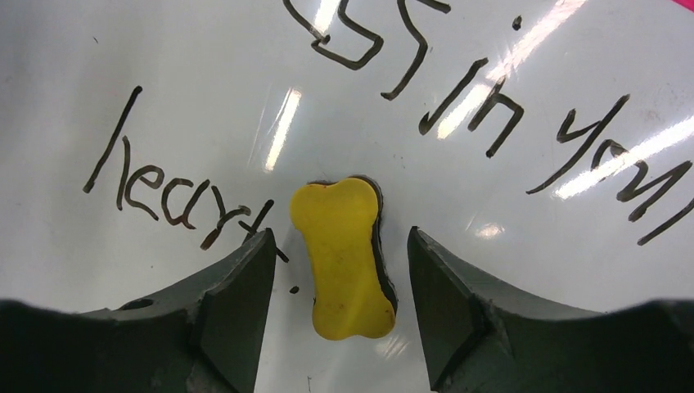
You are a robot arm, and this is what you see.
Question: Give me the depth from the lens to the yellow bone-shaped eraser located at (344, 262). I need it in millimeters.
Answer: Roughly 148mm.

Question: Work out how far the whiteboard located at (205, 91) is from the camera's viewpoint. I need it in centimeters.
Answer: Roughly 15.8cm.

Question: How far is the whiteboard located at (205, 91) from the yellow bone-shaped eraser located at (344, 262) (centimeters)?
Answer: Roughly 9.8cm.

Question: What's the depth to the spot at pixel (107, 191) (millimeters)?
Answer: Roughly 177mm.

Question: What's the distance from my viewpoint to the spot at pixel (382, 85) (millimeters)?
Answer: Roughly 147mm.

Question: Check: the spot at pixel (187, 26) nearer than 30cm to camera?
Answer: Yes.

